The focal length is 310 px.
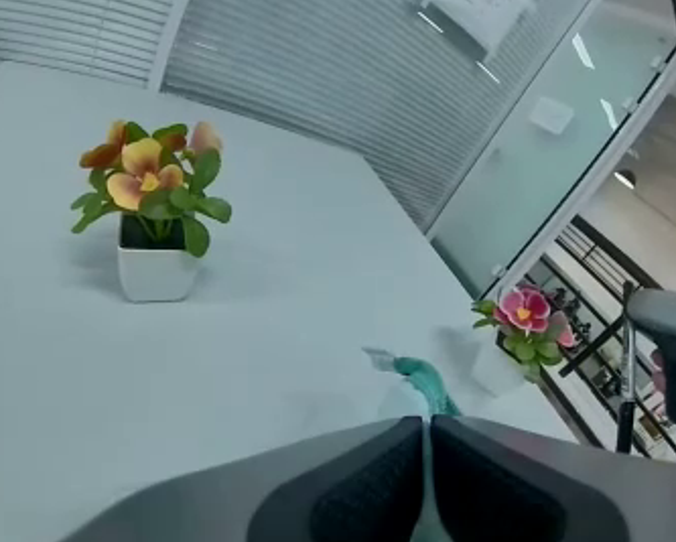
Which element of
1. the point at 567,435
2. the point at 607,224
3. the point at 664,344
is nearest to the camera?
the point at 664,344

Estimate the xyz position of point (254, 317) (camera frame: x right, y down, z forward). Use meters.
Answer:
(-0.084, 0.046, 0.314)

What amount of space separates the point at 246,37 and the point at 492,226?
1.92 metres

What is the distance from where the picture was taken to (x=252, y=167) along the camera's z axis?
1.853 ft

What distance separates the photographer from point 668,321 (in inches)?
4.74

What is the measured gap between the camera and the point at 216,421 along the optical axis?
0.22 meters

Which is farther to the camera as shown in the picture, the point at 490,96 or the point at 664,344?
the point at 490,96

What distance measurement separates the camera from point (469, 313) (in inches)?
18.98

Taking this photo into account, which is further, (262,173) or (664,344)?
(262,173)

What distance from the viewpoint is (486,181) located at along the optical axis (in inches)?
80.27

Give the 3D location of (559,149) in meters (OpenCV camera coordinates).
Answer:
(1.395, -0.822, 1.564)

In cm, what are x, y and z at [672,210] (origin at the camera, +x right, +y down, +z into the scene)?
(426.1, -83.7, 242.5)

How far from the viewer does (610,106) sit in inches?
49.61

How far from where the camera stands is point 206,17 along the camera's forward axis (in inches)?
23.51

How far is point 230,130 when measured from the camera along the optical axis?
2.150 feet

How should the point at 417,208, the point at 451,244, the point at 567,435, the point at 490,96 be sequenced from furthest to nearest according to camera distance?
the point at 451,244 > the point at 417,208 > the point at 490,96 > the point at 567,435

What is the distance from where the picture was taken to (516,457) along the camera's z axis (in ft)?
0.20

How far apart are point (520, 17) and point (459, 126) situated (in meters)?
0.45

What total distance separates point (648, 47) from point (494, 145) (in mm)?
1479

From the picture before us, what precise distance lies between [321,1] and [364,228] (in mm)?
603

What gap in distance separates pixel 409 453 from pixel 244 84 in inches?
34.68

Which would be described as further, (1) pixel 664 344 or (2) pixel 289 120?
(2) pixel 289 120

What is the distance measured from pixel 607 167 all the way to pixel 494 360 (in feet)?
6.20
